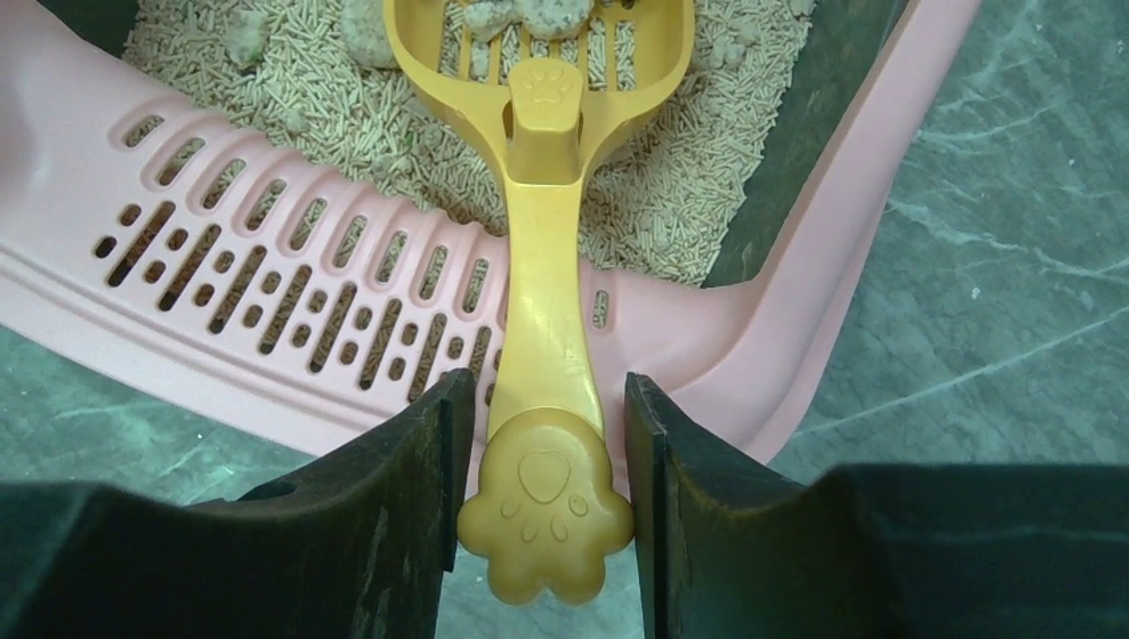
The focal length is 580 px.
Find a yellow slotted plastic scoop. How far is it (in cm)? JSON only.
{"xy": [546, 522], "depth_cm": 11.6}
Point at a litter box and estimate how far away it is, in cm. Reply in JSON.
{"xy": [147, 280], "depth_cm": 14.6}
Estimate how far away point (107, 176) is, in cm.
14.6
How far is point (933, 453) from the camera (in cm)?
24.9
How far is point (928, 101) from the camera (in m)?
0.15
